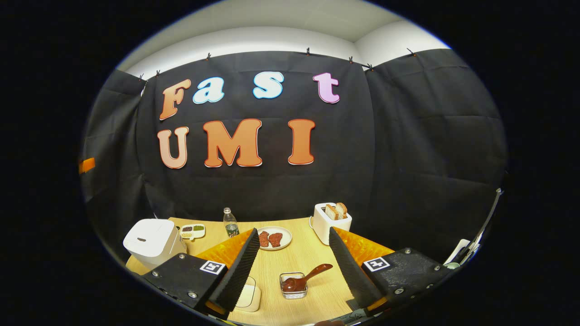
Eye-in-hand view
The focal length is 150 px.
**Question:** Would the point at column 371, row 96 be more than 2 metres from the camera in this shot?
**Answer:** No.

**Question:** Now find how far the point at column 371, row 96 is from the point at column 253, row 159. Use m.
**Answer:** Around 1.026 metres.

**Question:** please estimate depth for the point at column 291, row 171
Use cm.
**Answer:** Around 88.3 centimetres.

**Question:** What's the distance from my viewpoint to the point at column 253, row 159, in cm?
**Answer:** Around 82.9 centimetres.

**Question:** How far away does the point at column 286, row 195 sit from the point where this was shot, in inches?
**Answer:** Around 35.5 inches.

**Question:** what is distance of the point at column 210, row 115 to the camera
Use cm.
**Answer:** Around 74.5 centimetres.

